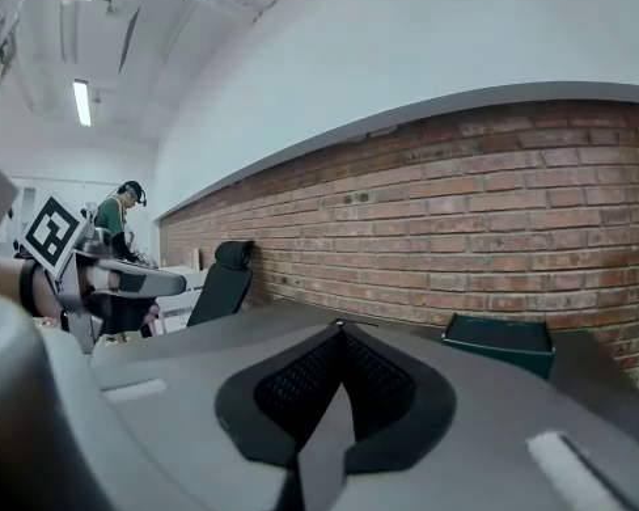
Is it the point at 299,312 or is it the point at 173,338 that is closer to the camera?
the point at 173,338

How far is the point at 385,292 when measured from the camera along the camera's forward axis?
671 mm

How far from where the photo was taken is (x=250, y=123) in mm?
868

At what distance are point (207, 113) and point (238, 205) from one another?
89.0 cm

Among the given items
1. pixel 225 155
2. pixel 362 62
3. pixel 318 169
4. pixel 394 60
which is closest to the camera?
pixel 394 60

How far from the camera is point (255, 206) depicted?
110.9 centimetres

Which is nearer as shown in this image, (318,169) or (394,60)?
(394,60)

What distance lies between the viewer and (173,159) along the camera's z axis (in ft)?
6.50

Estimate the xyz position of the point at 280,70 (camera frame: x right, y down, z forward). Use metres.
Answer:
(-0.214, -0.868, 0.703)

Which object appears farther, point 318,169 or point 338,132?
point 318,169

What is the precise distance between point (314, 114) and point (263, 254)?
0.76 meters

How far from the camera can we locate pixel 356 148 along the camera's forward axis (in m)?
0.67

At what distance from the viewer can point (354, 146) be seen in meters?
0.67

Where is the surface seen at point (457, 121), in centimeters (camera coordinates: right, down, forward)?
(42.0, -40.7, 43.2)

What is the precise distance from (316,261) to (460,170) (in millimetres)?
643

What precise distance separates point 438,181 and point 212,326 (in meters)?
0.91

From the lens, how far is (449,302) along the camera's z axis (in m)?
0.53

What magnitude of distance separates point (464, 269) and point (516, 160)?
0.36 metres

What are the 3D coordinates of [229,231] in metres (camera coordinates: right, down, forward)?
(-0.632, -0.159, 1.343)

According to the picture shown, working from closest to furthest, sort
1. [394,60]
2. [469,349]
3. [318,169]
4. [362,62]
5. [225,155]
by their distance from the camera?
[469,349] < [394,60] < [362,62] < [318,169] < [225,155]

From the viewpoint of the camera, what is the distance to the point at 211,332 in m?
0.65

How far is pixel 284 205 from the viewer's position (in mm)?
950

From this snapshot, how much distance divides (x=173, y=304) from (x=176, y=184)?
1402 mm
